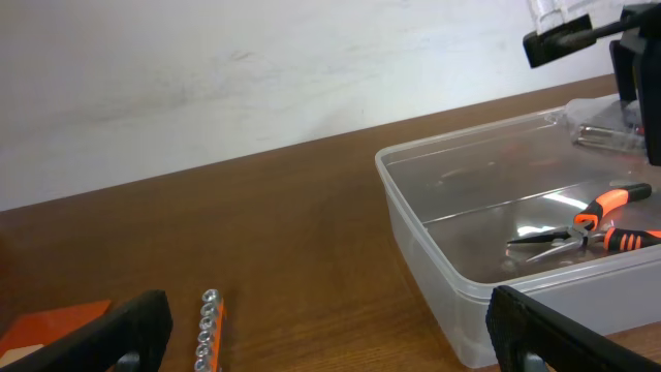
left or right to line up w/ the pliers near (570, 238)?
right
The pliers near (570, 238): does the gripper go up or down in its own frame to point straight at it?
down
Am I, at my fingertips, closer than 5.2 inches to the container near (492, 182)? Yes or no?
no
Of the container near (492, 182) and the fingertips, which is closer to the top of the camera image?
the container near (492, 182)
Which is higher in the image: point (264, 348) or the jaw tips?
the jaw tips
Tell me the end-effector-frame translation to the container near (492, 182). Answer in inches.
6.8 inches to the right, then 3.2 inches down, then 10.0 inches forward
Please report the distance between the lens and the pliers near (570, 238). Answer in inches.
about 12.2 inches
